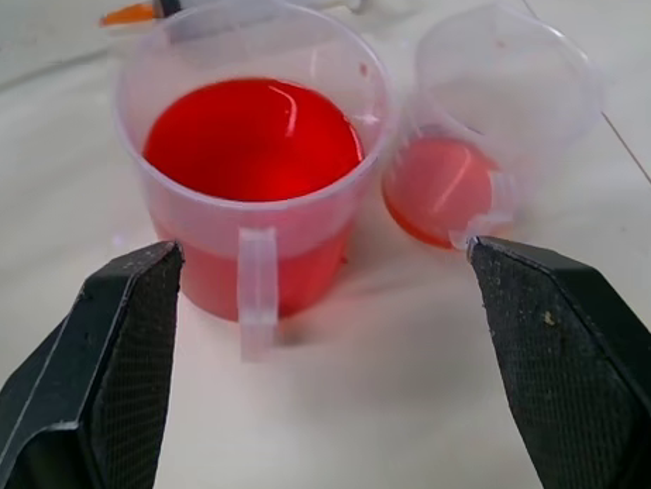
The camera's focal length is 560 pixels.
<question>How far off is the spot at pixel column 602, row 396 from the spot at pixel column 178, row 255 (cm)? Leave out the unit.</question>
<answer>7.0</answer>
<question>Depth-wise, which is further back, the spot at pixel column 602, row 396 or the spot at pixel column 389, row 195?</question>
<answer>spot at pixel column 389, row 195</answer>
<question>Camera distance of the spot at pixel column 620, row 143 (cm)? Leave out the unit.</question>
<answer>32.5</answer>
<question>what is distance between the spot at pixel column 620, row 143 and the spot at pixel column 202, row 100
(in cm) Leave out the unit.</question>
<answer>24.2</answer>
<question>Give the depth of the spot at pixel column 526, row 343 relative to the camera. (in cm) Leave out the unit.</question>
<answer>8.5</answer>
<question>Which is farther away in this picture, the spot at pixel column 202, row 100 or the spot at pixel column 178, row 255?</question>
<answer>spot at pixel column 202, row 100</answer>
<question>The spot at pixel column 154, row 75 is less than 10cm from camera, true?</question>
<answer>no</answer>
